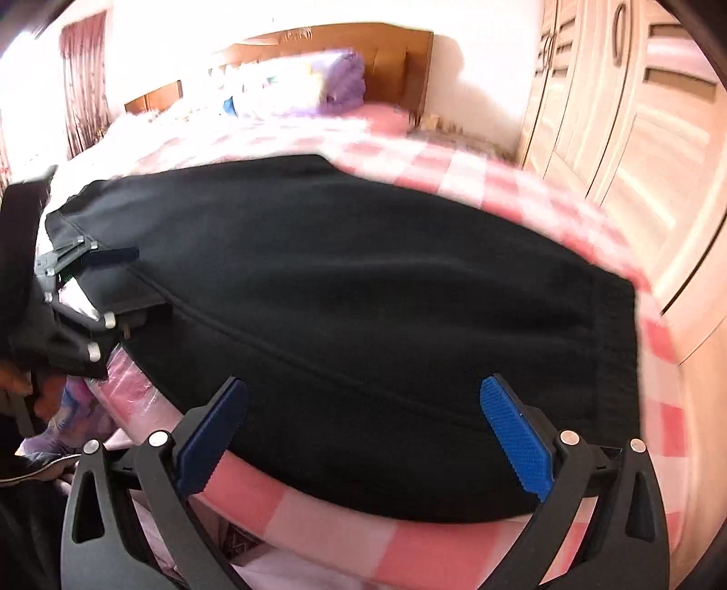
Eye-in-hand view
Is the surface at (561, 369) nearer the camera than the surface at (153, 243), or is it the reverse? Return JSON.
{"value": "surface at (561, 369)"}
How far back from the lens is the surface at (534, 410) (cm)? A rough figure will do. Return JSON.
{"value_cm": 8}
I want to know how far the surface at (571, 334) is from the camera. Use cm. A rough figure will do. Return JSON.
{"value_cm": 16}
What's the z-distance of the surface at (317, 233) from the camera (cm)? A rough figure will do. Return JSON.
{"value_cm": 24}
